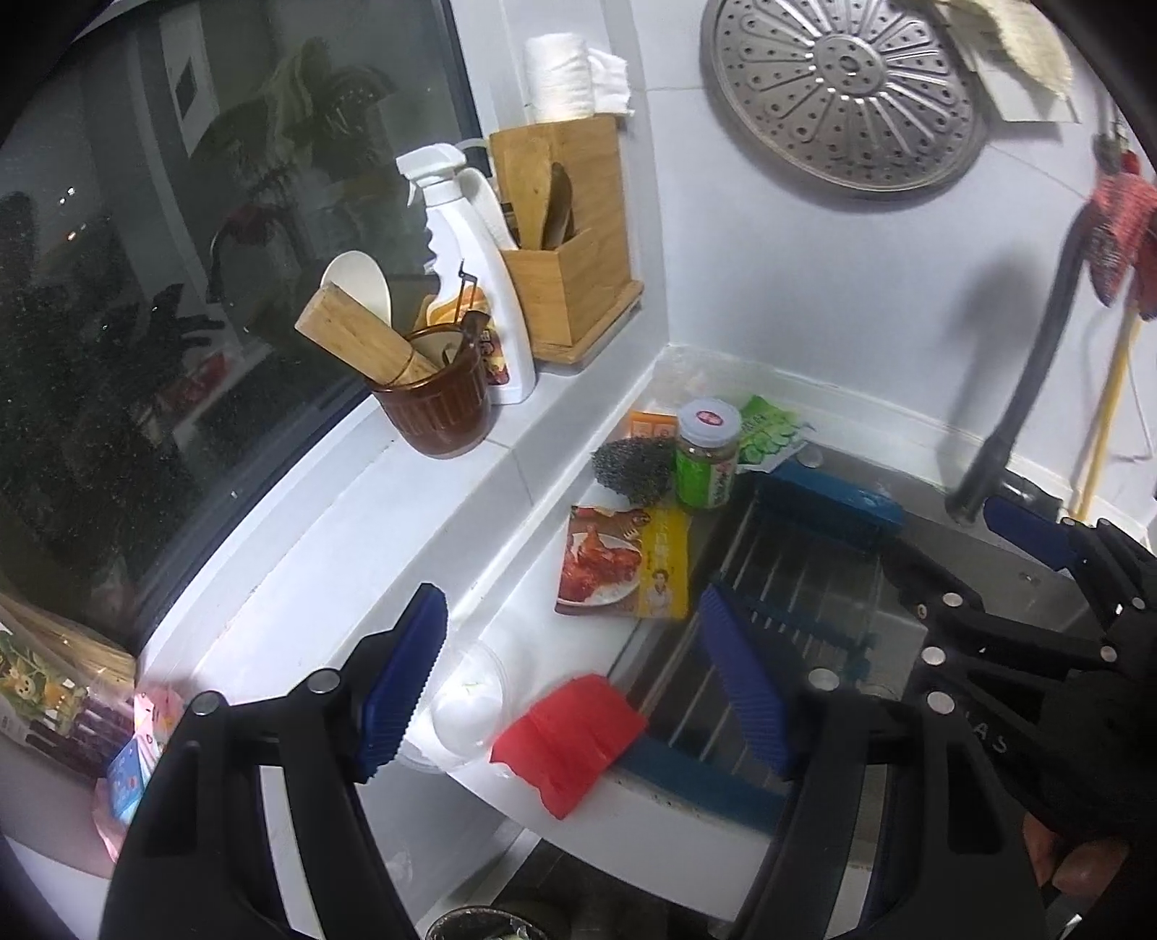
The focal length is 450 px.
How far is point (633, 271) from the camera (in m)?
0.482
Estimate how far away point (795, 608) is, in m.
0.443
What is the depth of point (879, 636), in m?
0.378
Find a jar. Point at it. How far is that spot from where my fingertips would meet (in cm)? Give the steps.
Where the fingertips would meet: pixel (570, 600), depth ≈ 13.1 cm
Jar: pixel (709, 422), depth ≈ 38.5 cm
Forward = object depth - fingertip depth = 38.5 - 13.1 = 25.4 cm
Right of the fingertips ≈ 12.3 cm
Down from the fingertips ≈ -9.0 cm
Total distance = √(forward² + right² + down²) = √(25.4² + 12.3² + (-9.0)²) = 29.6 cm
